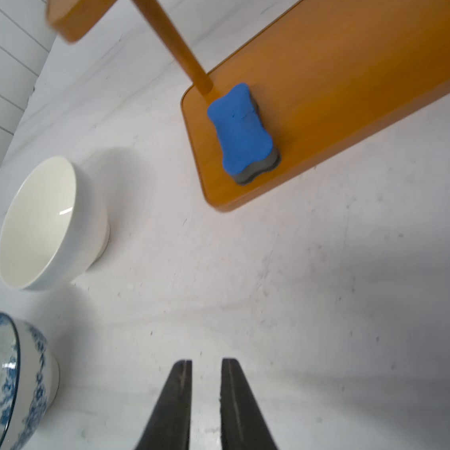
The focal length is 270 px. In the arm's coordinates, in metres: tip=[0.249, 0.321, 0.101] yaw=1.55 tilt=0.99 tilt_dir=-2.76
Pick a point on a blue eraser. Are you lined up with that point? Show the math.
Blue eraser: at (251, 156)
Going straight down, the gripper lands at: (280, 364)
Offset right in the picture ≈ 0.003 m
Offset up in the picture ≈ 0.121 m
Picture right, in the arm's axes = (cos(yaw), sin(yaw)) = (cos(1.55), sin(1.55)) = (0.021, 1.000)
Picture up, in the arm's axes = (-sin(yaw), cos(yaw)) = (-1.000, 0.021)
Move = offset right × picture right + offset up × picture up = 0.003 × (0.021, 1.000) + 0.121 × (-1.000, 0.021) = (-0.121, 0.006) m
Goal = tip + move = (0.249, 0.321) + (-0.121, 0.006) = (0.128, 0.327) m
Length of the move = √((-0.121)² + 0.006²) = 0.121 m
Lined up (within 0.02 m)? 0.121 ≥ 0.02, so no
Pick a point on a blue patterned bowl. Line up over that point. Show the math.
Blue patterned bowl: at (4, 383)
Going straight down, the gripper lands at: (280, 364)
Offset right in the picture ≈ -0.277 m
Offset up in the picture ≈ -0.023 m
Picture right, in the arm's axes = (cos(yaw), sin(yaw)) = (cos(1.55), sin(1.55)) = (0.021, 1.000)
Picture up, in the arm's axes = (-sin(yaw), cos(yaw)) = (-1.000, 0.021)
Move = offset right × picture right + offset up × picture up = -0.277 × (0.021, 1.000) + (-0.023) × (-1.000, 0.021) = (0.017, -0.277) m
Goal = tip + move = (0.249, 0.321) + (0.017, -0.277) = (0.266, 0.044) m
Length of the move = √(0.017² + (-0.277)²) = 0.278 m
Lined up to begin with (within 0.02 m)? 0.278 ≥ 0.02, so no
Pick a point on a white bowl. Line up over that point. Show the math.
White bowl: at (34, 257)
Going straight down, the gripper lands at: (280, 364)
Offset right in the picture ≈ -0.242 m
Offset up in the picture ≈ 0.090 m
Picture right, in the arm's axes = (cos(yaw), sin(yaw)) = (cos(1.55), sin(1.55)) = (0.021, 1.000)
Picture up, in the arm's axes = (-sin(yaw), cos(yaw)) = (-1.000, 0.021)
Move = offset right × picture right + offset up × picture up = -0.242 × (0.021, 1.000) + 0.090 × (-1.000, 0.021) = (-0.095, -0.240) m
Goal = tip + move = (0.249, 0.321) + (-0.095, -0.240) = (0.154, 0.081) m
Length of the move = √((-0.095)² + (-0.240)²) = 0.258 m
Lined up to begin with (within 0.02 m)? 0.258 ≥ 0.02, so no
